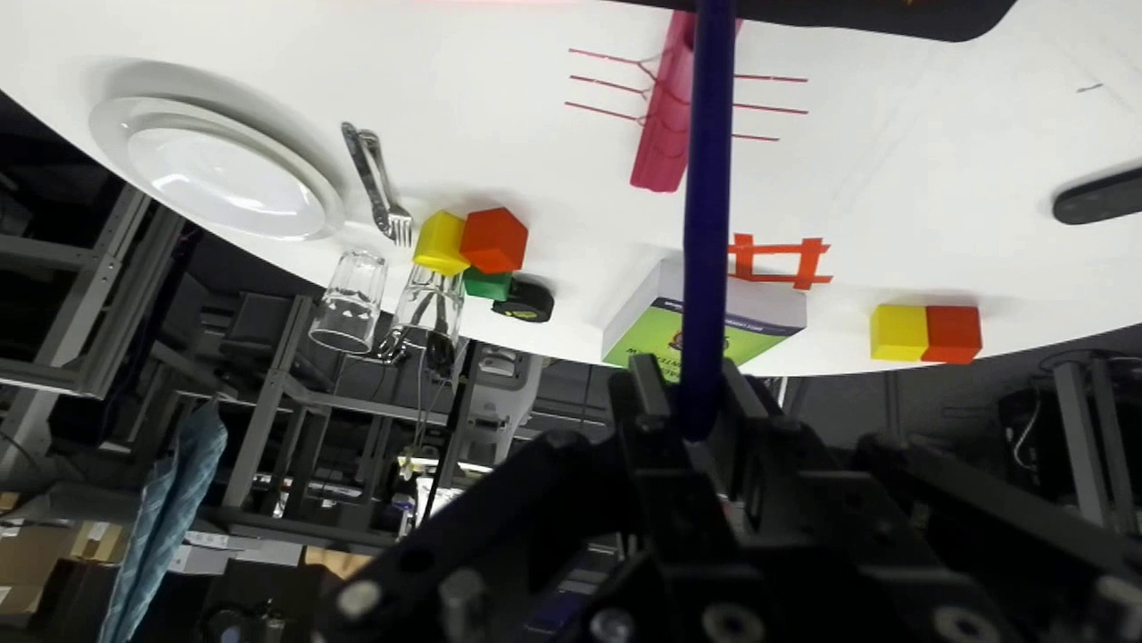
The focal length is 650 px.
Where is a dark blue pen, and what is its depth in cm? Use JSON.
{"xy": [707, 205], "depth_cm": 14.9}
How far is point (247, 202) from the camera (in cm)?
72.1
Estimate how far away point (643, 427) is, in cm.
12.7
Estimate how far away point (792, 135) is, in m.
0.50
